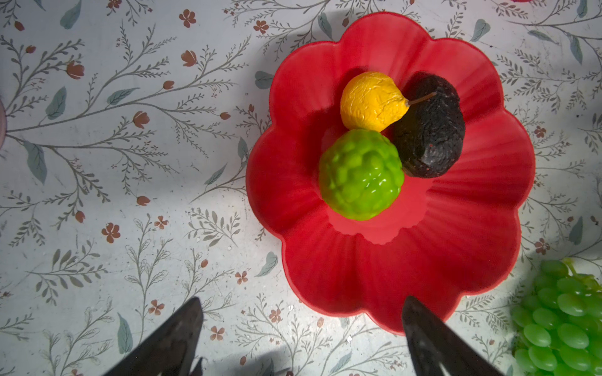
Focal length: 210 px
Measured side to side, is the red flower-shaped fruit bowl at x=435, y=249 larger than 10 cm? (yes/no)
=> Yes
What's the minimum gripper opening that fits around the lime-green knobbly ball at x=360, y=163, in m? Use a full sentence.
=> Width-wise, the lime-green knobbly ball at x=360, y=163 comes in at 0.066 m.
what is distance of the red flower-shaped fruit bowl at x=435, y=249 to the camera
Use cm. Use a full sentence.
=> The camera sees the red flower-shaped fruit bowl at x=435, y=249 at a depth of 21.4 cm.
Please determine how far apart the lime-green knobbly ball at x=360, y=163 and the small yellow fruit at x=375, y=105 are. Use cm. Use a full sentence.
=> A string stretched from the lime-green knobbly ball at x=360, y=163 to the small yellow fruit at x=375, y=105 would measure 5.5 cm.
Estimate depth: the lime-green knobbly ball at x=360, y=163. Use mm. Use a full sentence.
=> The z-distance from the camera to the lime-green knobbly ball at x=360, y=163 is 156 mm.
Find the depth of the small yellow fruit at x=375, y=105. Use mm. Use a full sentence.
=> In camera coordinates, the small yellow fruit at x=375, y=105 has a depth of 176 mm.
